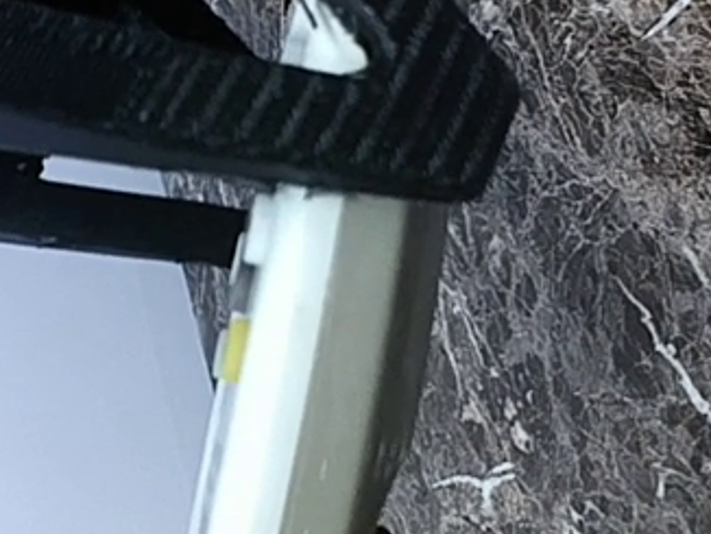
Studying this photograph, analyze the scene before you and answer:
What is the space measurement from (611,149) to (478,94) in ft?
0.77

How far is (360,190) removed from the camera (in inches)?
2.82

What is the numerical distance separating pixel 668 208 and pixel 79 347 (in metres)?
0.56

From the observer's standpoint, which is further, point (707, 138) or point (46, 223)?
point (707, 138)

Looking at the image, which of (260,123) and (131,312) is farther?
(131,312)

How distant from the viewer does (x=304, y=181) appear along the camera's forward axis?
0.07 meters

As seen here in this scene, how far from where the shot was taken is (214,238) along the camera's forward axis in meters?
0.13

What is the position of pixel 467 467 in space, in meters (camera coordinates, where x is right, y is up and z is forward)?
(0.061, -0.107, 0.388)

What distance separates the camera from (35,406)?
62.9cm

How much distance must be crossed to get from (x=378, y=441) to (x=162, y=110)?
39 millimetres

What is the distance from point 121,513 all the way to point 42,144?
639 millimetres

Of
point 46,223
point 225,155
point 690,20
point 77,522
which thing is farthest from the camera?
point 77,522

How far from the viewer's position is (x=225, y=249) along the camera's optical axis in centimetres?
12.7

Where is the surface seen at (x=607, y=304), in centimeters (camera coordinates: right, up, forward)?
(10.5, -1.7, 30.2)

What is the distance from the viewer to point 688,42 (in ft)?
0.82

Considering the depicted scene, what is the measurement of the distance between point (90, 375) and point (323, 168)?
653 millimetres

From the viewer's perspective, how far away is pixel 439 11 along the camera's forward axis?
74 millimetres

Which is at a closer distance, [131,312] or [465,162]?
[465,162]

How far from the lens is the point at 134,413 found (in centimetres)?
67.0

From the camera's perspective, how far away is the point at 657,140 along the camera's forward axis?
0.27 meters

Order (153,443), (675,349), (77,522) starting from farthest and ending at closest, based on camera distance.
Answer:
(153,443) > (77,522) > (675,349)

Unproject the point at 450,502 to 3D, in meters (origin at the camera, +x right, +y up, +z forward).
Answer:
(0.055, -0.131, 0.403)

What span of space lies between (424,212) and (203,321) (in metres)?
0.63
